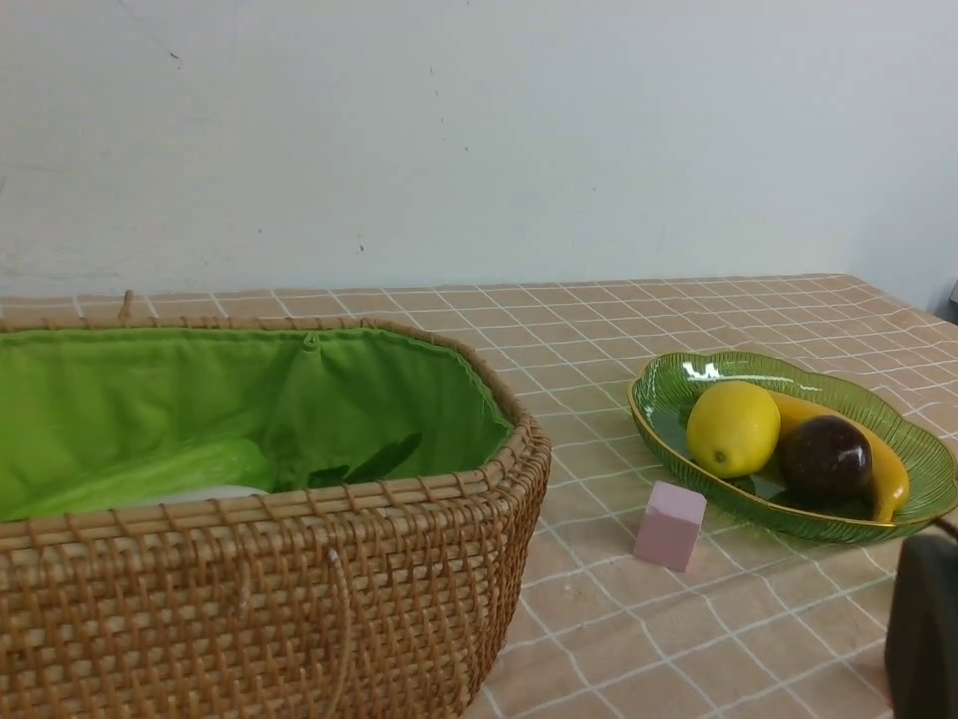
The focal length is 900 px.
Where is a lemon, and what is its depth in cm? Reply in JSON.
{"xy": [731, 425], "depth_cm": 59.9}
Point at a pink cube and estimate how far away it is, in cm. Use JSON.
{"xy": [674, 507], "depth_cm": 51.9}
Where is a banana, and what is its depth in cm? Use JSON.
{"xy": [798, 410], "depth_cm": 64.4}
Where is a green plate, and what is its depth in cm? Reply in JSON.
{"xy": [679, 372], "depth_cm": 70.4}
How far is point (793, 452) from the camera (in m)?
0.606
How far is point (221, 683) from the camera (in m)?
0.312
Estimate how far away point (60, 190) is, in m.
0.636
